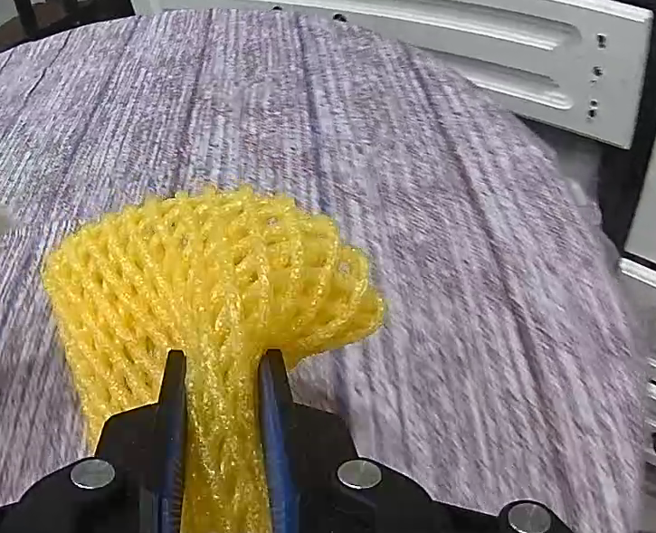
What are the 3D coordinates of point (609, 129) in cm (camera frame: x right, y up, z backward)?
(28.9, 12.9, -49.9)

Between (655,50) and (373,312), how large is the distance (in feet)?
1.478

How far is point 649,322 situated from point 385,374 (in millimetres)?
549

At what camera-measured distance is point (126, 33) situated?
1.634ft

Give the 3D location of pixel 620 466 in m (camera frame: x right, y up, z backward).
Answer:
(0.107, -0.071, -0.170)

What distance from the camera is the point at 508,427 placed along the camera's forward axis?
0.189m

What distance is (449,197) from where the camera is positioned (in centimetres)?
27.5

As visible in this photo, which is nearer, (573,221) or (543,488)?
(543,488)

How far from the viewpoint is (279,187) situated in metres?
0.295

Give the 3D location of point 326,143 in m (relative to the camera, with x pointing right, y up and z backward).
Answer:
(0.000, 0.071, -0.318)

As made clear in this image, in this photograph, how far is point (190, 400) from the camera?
4.75 inches

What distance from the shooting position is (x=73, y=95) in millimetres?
417

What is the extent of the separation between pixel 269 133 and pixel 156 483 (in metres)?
0.280

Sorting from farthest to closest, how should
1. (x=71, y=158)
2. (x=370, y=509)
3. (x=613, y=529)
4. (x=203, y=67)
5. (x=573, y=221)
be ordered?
1. (x=203, y=67)
2. (x=71, y=158)
3. (x=573, y=221)
4. (x=613, y=529)
5. (x=370, y=509)

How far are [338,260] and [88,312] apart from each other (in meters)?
0.067

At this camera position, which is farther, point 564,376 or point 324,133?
point 324,133

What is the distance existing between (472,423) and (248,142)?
0.703ft

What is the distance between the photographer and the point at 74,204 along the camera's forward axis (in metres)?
0.307

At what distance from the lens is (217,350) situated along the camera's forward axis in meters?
0.127

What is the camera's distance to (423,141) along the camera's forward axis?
0.309m

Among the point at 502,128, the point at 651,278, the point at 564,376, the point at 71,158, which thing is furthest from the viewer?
the point at 651,278

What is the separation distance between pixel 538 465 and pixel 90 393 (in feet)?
0.483

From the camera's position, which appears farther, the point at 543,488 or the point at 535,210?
the point at 535,210
